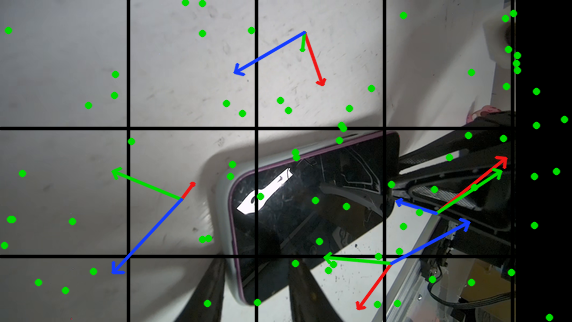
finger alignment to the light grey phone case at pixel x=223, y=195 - 1.4 cm left and 3.7 cm up
